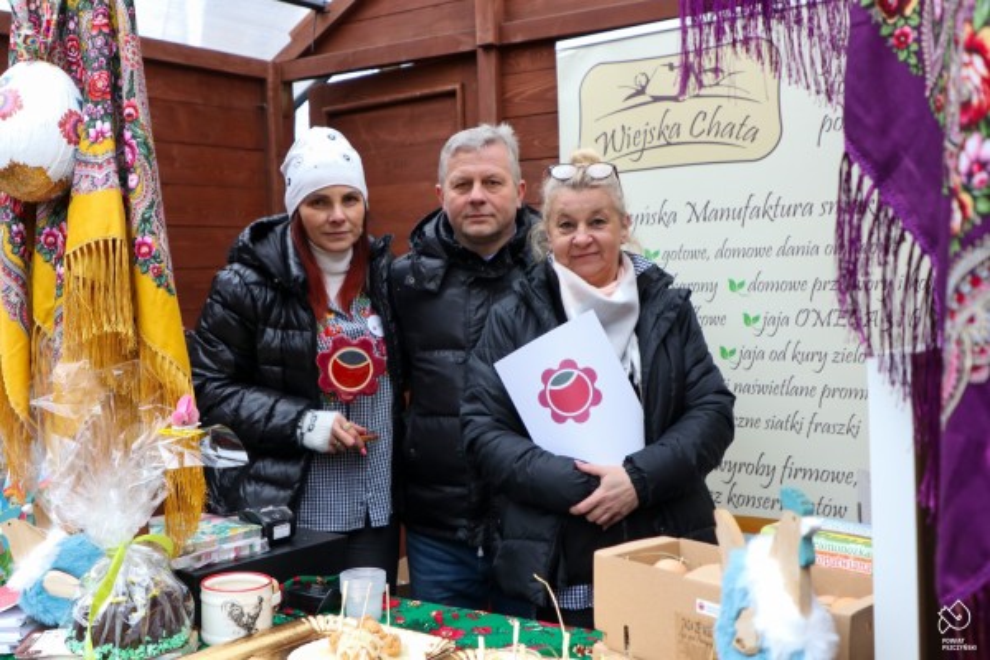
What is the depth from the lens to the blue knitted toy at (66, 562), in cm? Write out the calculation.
Edge pixels: (82, 533), (35, 622)
Physical span across the line of sight ≈ 16.1 cm
Span in the image = sqrt((82 - 35)^2 + (622 - 533)^2) = 101 px
Focal length ≈ 900 px
Depth = focal length * physical span / span in the image = 900 * 16.1 / 101 = 143.5 cm
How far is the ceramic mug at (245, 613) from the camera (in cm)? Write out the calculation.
Edge pixels: (199, 599), (280, 599)
Physical span across the line of sight ≈ 11.9 cm
Span in the image = 280 - 199 = 81 px
Depth = focal length * physical span / span in the image = 900 * 11.9 / 81 = 132.2 cm
